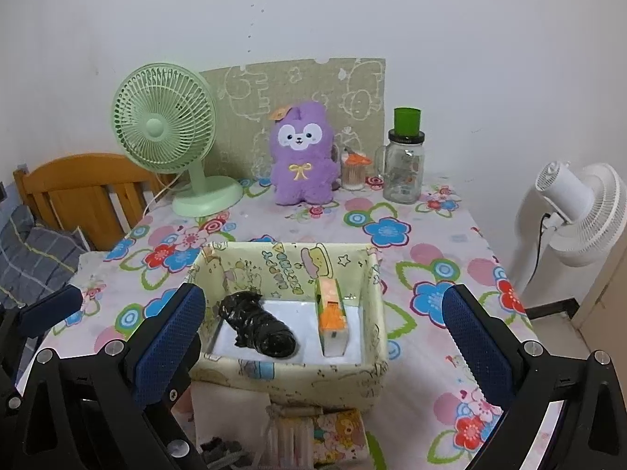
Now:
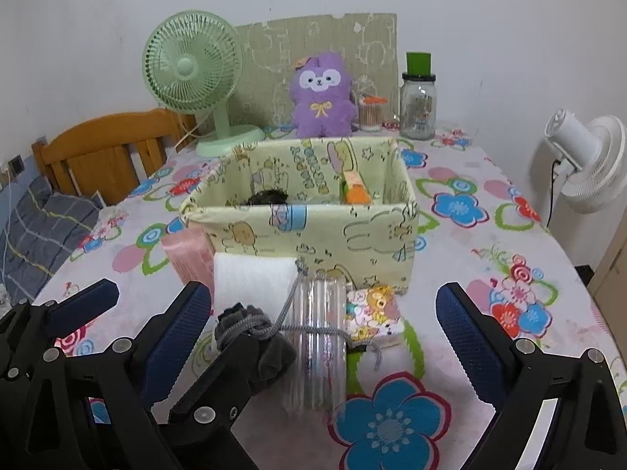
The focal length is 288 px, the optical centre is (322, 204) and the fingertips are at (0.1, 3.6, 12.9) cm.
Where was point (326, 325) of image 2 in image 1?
[297, 463]
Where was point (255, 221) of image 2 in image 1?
[226, 370]
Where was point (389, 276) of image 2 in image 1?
[357, 404]
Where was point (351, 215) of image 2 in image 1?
[319, 376]
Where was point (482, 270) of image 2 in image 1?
[453, 381]
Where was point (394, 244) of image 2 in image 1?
[362, 389]
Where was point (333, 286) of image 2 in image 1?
[302, 429]
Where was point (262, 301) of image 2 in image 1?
[238, 432]
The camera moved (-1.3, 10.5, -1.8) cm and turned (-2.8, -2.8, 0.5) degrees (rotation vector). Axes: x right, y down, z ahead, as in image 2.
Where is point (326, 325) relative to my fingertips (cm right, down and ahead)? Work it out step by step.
In image 1: (297, 463)
Lens distortion: too large to triangulate
Depth by eye ≈ 17.2 cm
Right of the camera ≈ 0.2 cm
Down from the camera ≈ 7.7 cm
From the fingertips = (right, down, depth) - fingertips = (0.2, 7.7, 17.2) - (0.1, 3.6, 12.9) = (0.1, 4.1, 4.3) cm
Between the fingers? no
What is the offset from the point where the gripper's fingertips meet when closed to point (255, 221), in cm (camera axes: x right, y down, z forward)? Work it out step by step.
In image 1: (226, 370)
Lens distortion: too large to triangulate
Depth by eye ≈ 21.0 cm
Right of the camera = (x - centre x) * depth / focal length = (255 - 322) * 21.0 / 288 = -4.9 cm
Down from the camera = (y - centre y) * depth / focal length = (221 - 204) * 21.0 / 288 = 1.2 cm
From the fingertips = (right, down, depth) - fingertips = (-4.9, 1.2, 21.0) - (0.1, 3.6, 12.9) = (-5.0, -2.4, 8.1) cm
Between the fingers? no
